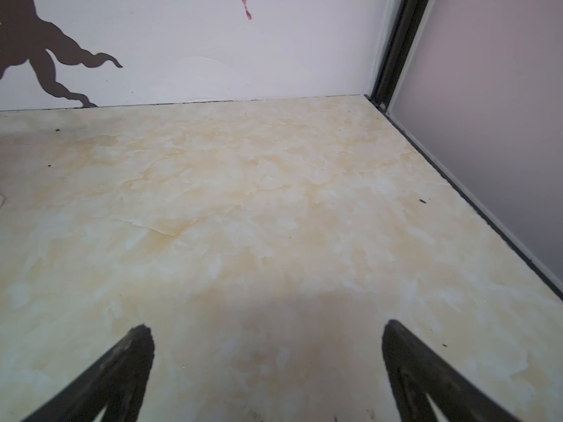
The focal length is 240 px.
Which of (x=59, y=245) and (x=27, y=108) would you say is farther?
(x=27, y=108)

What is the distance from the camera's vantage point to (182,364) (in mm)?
165

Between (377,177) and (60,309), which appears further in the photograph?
(377,177)

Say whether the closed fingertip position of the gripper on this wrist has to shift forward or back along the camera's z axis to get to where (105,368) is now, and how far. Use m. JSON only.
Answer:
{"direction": "back", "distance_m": 0.026}

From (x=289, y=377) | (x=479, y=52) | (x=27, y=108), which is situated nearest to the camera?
(x=289, y=377)

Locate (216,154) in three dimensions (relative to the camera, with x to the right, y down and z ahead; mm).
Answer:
(-90, -73, 322)

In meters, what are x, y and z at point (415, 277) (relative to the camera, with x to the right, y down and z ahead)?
(0.121, 0.057, 0.225)

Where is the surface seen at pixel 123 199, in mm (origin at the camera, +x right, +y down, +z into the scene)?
(-178, -12, 256)

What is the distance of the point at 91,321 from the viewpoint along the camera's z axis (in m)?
0.175

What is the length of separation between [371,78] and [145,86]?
44.4cm

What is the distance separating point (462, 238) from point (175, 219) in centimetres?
30.3

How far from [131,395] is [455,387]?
0.332 feet

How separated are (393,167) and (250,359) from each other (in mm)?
285

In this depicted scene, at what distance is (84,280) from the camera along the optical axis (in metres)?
0.194

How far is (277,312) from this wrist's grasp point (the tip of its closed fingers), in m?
0.102

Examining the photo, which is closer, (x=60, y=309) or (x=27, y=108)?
(x=60, y=309)

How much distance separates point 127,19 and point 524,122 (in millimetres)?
555

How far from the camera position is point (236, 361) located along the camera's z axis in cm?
17.0

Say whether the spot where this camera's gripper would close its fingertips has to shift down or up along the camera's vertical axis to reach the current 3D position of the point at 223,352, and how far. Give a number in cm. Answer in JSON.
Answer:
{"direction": "down", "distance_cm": 4.8}

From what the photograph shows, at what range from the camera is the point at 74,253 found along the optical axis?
0.208 meters

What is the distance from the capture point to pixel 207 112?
400mm

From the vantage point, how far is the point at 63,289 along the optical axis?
0.615ft

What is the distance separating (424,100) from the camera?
40.8 cm

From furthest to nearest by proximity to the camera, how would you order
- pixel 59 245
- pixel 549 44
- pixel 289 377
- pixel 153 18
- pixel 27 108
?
pixel 27 108 → pixel 153 18 → pixel 549 44 → pixel 59 245 → pixel 289 377

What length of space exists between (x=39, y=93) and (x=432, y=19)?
2.166 ft

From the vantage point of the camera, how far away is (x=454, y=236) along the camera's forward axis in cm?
26.2

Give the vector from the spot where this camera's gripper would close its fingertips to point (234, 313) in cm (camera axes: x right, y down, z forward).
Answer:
(-3.4, 2.9, 9.4)
